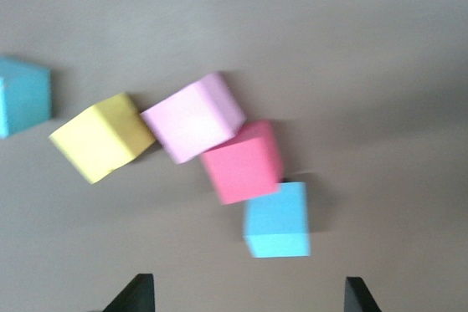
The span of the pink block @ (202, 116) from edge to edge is 0.06 m.
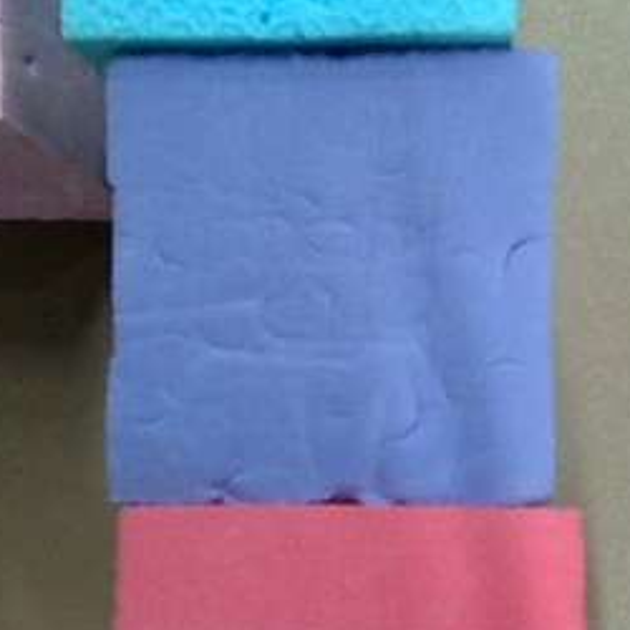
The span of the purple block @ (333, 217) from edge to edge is 0.06 m.
